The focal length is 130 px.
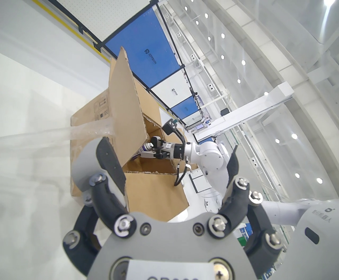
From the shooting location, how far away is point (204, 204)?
11.083ft

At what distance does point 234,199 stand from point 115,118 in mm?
266

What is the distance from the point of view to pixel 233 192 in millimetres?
77

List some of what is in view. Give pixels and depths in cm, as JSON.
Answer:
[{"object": "box", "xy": [126, 111], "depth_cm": 23.4}]

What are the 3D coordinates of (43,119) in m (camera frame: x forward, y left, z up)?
(0.301, 0.327, 0.051)

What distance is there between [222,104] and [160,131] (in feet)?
21.720

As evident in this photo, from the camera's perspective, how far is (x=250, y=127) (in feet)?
20.825

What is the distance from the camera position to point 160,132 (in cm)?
57.9

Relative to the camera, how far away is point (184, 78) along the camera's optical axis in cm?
332.9

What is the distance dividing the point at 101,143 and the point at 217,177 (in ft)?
1.313

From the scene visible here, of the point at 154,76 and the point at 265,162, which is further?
the point at 265,162

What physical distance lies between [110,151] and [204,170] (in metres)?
0.373

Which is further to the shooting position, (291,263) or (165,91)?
(165,91)

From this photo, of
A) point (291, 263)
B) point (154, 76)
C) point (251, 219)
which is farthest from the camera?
point (154, 76)

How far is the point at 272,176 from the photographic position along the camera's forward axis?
5.887 meters

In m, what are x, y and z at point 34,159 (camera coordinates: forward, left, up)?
(0.253, 0.297, -0.041)

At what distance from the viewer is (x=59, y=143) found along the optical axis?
31.4cm

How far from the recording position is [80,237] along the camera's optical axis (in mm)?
63
